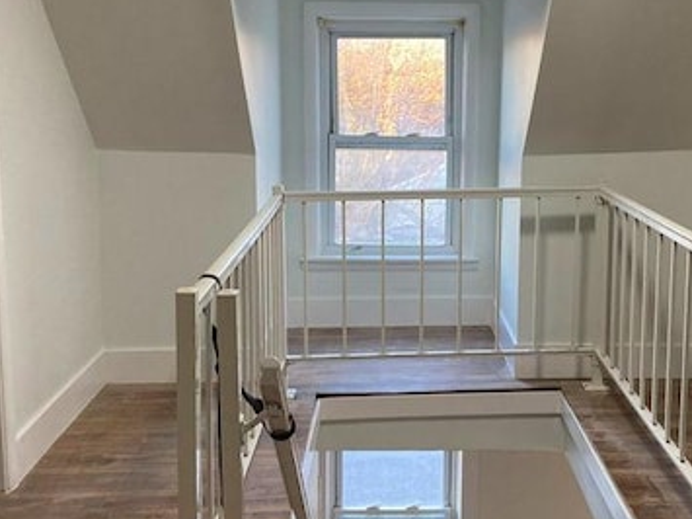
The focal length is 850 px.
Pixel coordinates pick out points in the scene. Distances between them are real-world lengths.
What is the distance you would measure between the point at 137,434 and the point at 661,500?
6.06 ft

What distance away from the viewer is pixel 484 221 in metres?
4.41

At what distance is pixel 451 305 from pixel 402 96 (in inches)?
44.0

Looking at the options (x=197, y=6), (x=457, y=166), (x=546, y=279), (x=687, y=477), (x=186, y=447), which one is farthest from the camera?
(x=457, y=166)

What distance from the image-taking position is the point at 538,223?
3424 mm

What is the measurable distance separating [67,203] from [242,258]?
1.33m

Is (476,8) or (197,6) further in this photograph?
(476,8)

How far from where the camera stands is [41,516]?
2.63m

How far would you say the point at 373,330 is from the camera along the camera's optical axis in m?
4.38

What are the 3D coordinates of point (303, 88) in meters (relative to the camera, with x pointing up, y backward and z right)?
(0.86, -4.28, -0.21)

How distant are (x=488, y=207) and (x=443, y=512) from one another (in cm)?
173

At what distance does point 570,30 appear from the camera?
3.03m

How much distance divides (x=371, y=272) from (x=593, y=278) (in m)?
1.28

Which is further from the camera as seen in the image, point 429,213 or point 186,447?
point 429,213

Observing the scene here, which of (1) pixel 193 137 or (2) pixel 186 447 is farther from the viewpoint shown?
(1) pixel 193 137

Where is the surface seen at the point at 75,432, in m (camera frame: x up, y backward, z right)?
(-0.63, -3.26, -0.99)

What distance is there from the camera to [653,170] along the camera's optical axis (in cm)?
354

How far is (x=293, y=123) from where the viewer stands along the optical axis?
4338 mm

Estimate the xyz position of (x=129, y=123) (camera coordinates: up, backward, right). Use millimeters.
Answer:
(548, -3498, -863)

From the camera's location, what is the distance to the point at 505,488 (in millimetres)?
4446

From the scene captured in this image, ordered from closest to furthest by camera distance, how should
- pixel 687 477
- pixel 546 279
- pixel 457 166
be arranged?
1. pixel 687 477
2. pixel 546 279
3. pixel 457 166

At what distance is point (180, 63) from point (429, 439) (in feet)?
5.78

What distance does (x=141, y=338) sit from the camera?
3741mm
